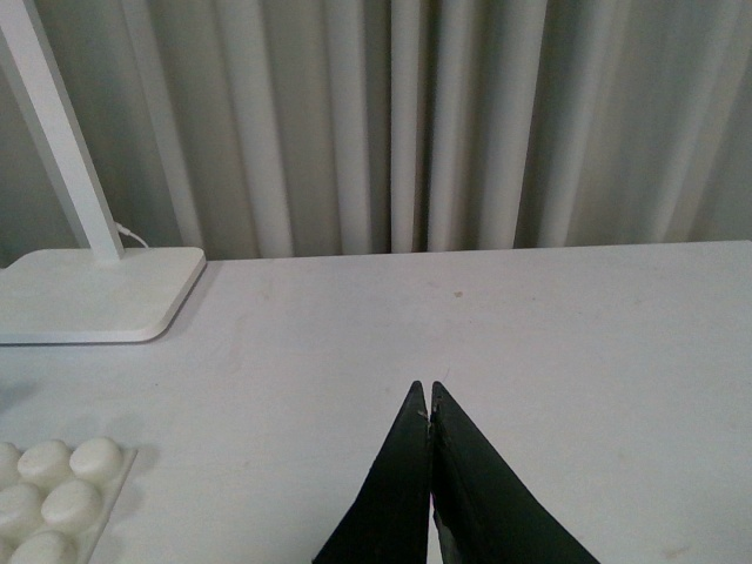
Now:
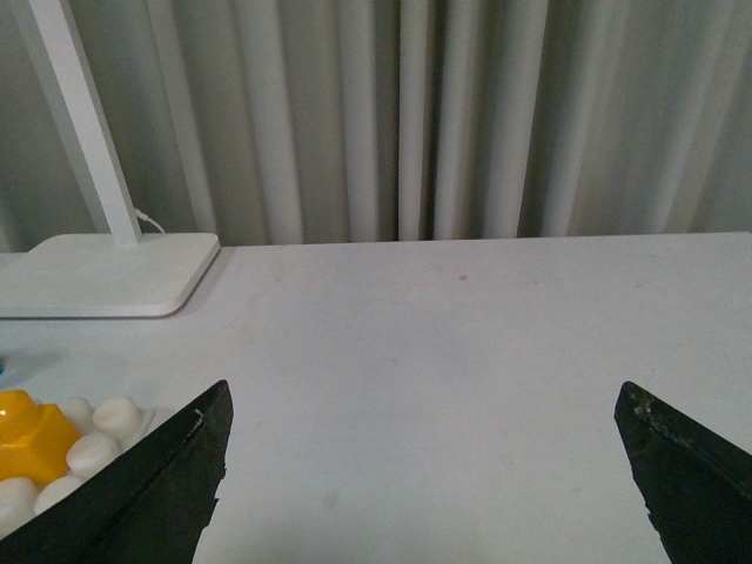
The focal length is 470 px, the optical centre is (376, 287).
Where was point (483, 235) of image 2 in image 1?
[479, 246]
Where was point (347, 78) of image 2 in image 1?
[336, 84]
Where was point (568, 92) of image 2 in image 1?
[566, 97]
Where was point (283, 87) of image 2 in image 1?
[269, 95]
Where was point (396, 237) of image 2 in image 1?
[389, 248]
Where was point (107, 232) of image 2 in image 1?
[87, 247]
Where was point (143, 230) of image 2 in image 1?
[125, 245]
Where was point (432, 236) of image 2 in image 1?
[427, 247]
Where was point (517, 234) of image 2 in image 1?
[514, 244]
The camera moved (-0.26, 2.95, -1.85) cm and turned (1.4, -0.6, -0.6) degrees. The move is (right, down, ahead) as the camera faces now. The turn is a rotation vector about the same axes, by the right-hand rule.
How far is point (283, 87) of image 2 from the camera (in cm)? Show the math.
Same point in image 1: (269, 95)
Lens distortion: small
With the camera's turn undone = (269, 95) rotated by (-1.4, 0.6, 0.6) degrees = (277, 108)
Disparity in y = 108 - 87 = 21 px
Pixels from centre = 108 - 287 = -179 px
Depth = (focal length · move down - pixels from centre · move ahead) / disparity = (470 · 2.95 - (-179) · (-1.85)) / 21 = (1386.5 - 331.15) / 21 = 1055.35 / 21 = 50.3 cm
